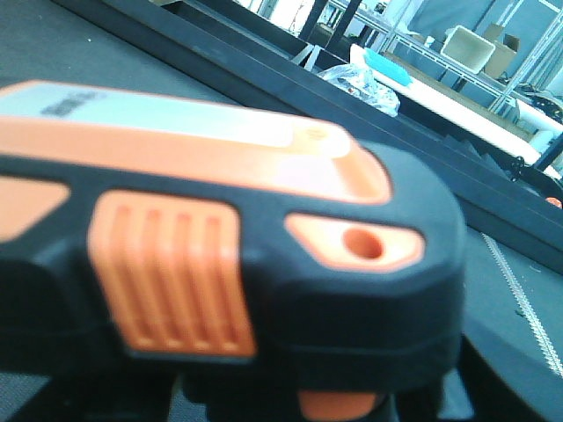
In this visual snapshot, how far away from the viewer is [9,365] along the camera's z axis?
66 mm

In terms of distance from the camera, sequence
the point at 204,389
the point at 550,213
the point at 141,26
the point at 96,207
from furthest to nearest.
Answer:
the point at 550,213 > the point at 141,26 > the point at 204,389 > the point at 96,207

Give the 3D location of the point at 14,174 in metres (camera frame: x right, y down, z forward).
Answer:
(-0.039, -0.004, 0.065)

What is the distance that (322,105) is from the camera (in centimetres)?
73.9

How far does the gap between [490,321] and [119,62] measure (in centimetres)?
63.6

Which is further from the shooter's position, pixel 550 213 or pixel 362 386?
pixel 550 213

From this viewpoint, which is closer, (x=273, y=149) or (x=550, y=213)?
(x=273, y=149)

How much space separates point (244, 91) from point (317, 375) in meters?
0.714

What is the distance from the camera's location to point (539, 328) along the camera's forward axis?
1.955 feet

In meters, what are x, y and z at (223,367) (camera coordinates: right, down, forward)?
(-0.009, 0.026, 0.066)

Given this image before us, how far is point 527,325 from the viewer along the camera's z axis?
0.586 metres

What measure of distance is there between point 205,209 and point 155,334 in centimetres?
2.0

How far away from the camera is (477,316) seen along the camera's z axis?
1.798 ft

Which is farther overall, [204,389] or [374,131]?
[374,131]

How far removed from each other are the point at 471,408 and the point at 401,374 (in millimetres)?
29

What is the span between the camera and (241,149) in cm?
7.7

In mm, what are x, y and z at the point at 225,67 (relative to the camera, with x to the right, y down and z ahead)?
(-93, -222, 730)

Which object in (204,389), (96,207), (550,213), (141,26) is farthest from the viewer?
(550,213)

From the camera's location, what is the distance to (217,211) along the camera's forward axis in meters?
0.063

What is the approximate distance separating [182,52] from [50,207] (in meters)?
0.727

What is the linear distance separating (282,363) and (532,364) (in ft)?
0.168

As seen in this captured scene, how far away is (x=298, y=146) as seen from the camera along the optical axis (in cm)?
8.1

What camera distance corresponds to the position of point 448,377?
8.4 cm
